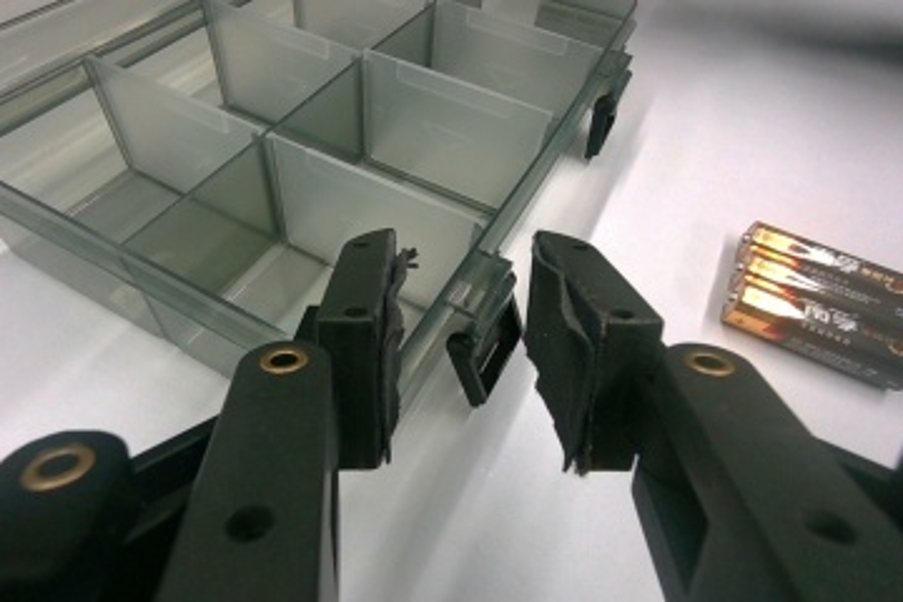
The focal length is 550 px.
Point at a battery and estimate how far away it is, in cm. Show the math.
Location: (801, 324)
Edge pixels: (815, 358), (835, 309)
Span in the image = √((835 - 815)² + (358 - 309)²) = 53 px
Physical span ≈ 1.6 cm
Depth = focal length × physical span / span in the image = 550 × 1.6 / 53 = 16.6 cm
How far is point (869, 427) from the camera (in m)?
0.150
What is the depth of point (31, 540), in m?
0.047
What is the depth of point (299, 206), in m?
0.154
